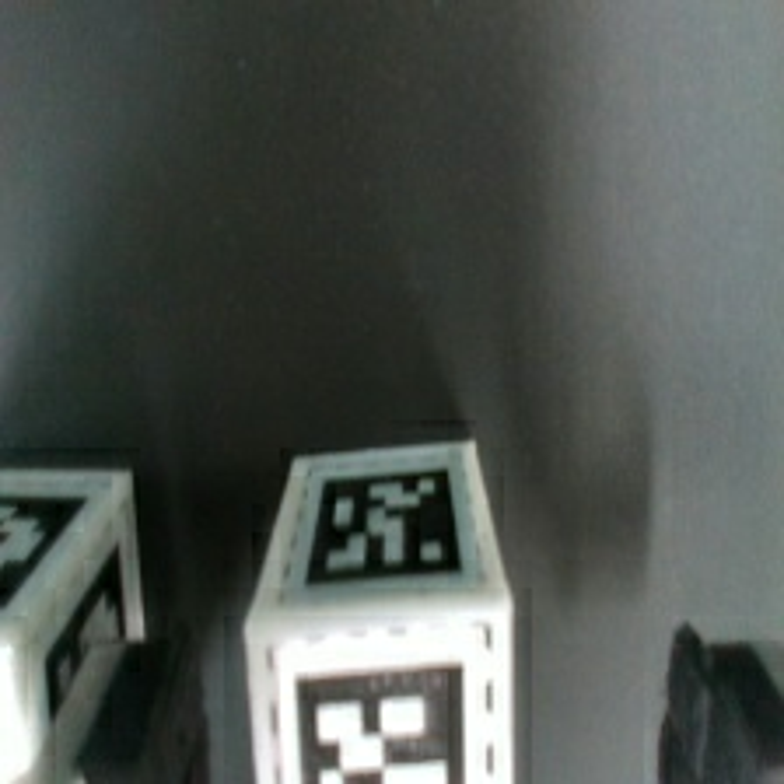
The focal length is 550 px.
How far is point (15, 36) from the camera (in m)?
0.081
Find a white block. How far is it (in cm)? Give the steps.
Location: (386, 656)
Edges: (250, 614), (509, 614)
Apparent span = 509 - 250 = 259 px
True span ~ 3.0 cm
Depth = focal length * true span / apparent span = 550 * 3.0 / 259 = 6.4 cm
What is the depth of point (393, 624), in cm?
6.4
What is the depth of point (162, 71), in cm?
8.2
